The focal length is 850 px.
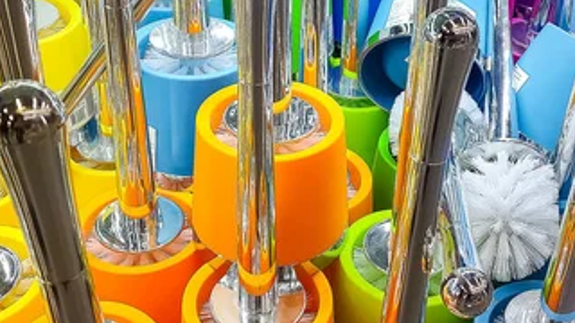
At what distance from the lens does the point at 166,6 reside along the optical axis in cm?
45

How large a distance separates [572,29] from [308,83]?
0.17 meters

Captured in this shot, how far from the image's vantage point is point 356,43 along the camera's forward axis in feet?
1.47

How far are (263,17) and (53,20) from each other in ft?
0.64

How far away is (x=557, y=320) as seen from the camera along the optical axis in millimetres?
332

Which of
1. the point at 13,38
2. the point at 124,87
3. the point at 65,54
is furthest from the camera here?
the point at 65,54

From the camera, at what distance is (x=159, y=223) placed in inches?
15.0

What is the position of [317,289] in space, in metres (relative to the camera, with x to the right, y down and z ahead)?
(0.01, 0.05, 0.36)

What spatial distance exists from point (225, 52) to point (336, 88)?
75 mm

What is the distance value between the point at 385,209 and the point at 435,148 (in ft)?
0.61

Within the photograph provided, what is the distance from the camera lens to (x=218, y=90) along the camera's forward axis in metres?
0.38

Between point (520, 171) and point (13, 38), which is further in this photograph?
point (520, 171)

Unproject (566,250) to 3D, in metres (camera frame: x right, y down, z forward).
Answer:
(0.10, 0.03, 0.32)

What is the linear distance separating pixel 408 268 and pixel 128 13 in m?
0.14

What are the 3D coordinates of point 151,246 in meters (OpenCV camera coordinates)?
(-0.06, 0.04, 0.37)

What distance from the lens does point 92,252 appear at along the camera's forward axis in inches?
14.6

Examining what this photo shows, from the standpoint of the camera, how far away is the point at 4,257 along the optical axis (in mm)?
356

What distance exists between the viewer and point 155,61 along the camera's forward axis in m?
0.40

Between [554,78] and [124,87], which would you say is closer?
[124,87]

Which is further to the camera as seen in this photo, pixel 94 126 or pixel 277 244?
pixel 94 126

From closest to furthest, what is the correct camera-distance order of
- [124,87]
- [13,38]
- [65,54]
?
[13,38] → [124,87] → [65,54]

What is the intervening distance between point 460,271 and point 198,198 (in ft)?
0.38

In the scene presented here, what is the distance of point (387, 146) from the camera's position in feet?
1.38
